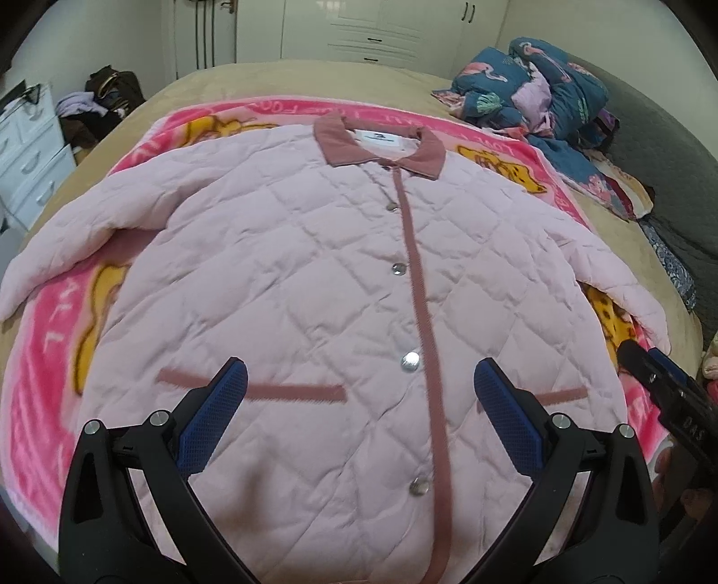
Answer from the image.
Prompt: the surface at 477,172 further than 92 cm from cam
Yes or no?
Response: no

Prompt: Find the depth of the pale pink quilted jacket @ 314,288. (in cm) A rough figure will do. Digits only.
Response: 24

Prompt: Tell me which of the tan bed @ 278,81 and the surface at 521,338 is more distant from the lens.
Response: tan bed @ 278,81

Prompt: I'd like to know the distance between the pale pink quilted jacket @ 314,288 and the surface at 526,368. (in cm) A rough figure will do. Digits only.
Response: 21

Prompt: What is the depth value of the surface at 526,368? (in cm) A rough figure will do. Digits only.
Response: 21

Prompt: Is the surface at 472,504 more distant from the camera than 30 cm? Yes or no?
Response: no

